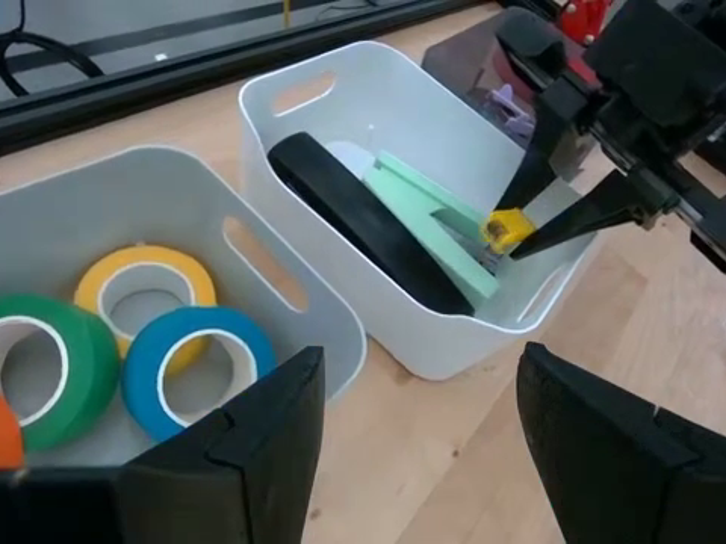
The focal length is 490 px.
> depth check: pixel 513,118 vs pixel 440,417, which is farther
Pixel 513,118.
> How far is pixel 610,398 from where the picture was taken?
Approximately 7.7 cm.
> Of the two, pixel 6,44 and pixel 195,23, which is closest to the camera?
Pixel 6,44.
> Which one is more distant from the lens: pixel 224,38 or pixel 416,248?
Pixel 224,38.
